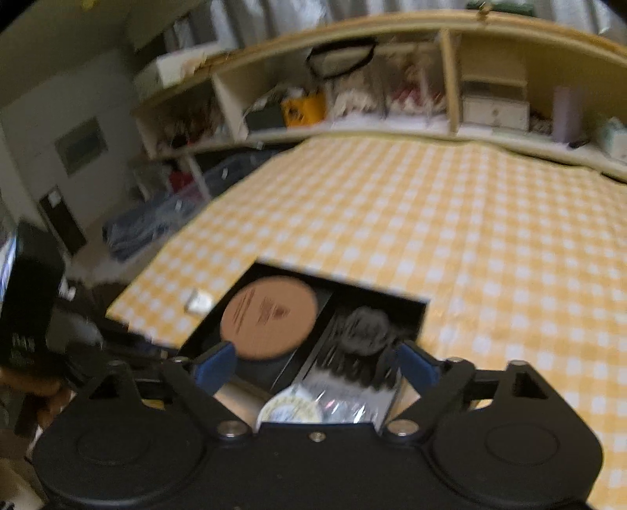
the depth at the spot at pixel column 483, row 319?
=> ~0.284 m
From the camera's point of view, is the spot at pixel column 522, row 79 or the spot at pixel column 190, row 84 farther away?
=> the spot at pixel column 190, row 84
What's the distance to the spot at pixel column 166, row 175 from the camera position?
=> ~1.285 m
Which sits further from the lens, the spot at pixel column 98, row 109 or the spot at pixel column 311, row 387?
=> the spot at pixel column 98, row 109
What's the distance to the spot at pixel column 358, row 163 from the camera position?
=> ~0.564 m
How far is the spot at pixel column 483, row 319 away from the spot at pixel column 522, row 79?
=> ~0.578 m
